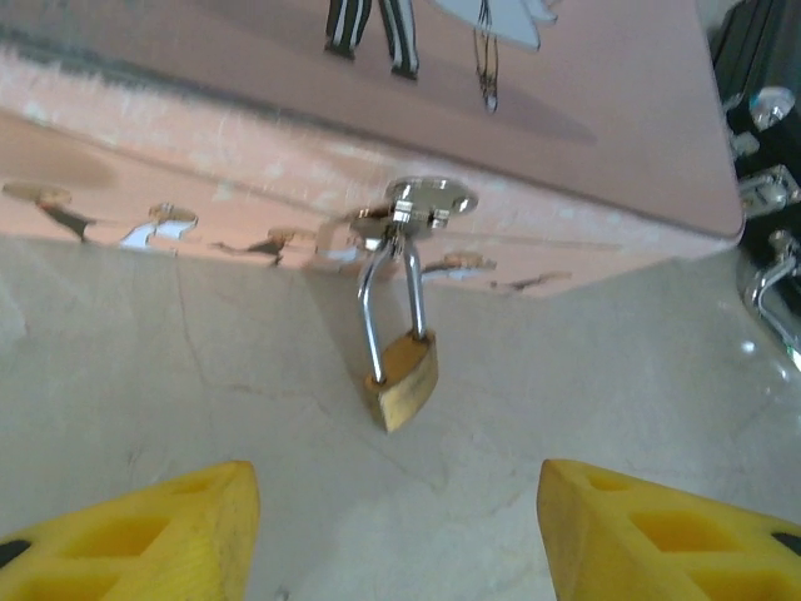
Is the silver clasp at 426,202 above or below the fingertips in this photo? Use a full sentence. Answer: In the photo, the silver clasp at 426,202 is above the fingertips.
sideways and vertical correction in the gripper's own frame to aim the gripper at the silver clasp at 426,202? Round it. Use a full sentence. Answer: In the gripper's own frame, pointing the fingers straight at the silver clasp at 426,202 calls for a shift of 1 cm to the right and 4 cm up.
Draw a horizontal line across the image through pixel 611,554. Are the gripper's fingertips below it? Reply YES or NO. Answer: NO.
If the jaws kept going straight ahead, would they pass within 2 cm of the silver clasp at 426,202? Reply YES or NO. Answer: NO.
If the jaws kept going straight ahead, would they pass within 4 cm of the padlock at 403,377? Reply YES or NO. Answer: YES.
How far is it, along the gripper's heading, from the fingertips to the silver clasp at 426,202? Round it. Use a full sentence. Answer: Along the tool axis, the silver clasp at 426,202 sits beyond the tool tip by 4 cm.
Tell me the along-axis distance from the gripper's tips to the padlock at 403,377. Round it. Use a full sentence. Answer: The forward offset of the padlock at 403,377 from the gripper's fingertips along the tool axis is 6 cm.
